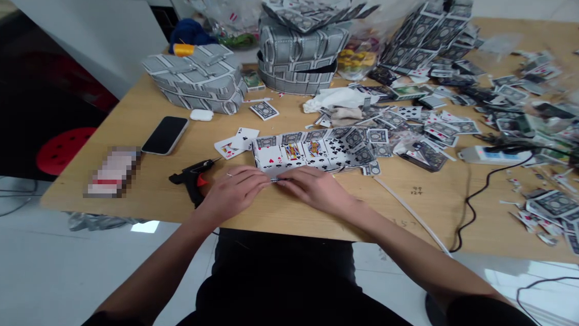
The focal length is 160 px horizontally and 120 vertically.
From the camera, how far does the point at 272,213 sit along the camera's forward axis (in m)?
0.348

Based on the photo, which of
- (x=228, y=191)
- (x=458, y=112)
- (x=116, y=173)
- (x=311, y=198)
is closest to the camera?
(x=228, y=191)

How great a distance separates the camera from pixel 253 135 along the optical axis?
0.424 m

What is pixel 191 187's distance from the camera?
324 mm

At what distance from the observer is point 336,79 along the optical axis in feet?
1.843

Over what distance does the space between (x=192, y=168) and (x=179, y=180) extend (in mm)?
44

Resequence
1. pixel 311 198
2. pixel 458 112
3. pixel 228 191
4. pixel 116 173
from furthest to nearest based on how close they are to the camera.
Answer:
pixel 458 112 > pixel 116 173 > pixel 311 198 > pixel 228 191

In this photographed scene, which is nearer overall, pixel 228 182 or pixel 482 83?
pixel 228 182

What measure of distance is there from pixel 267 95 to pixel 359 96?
27.1cm

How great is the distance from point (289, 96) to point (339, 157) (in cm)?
29.9

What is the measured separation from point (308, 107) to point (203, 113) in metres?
0.296

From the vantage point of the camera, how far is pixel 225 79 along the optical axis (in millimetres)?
370

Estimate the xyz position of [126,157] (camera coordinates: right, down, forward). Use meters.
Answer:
(-0.409, -0.020, 0.364)

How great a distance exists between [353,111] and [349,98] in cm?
8.9

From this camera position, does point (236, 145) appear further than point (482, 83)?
No

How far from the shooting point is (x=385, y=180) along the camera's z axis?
410 mm

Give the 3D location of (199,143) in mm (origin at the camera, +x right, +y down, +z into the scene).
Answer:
(-240, -70, 403)

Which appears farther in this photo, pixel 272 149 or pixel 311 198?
pixel 272 149

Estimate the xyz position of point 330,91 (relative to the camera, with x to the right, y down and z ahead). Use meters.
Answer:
(0.116, -0.276, 0.485)

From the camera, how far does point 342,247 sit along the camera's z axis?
0.424 metres

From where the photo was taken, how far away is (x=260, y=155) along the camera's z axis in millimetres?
404

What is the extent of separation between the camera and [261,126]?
17.50 inches

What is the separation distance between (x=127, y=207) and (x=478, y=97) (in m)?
1.045
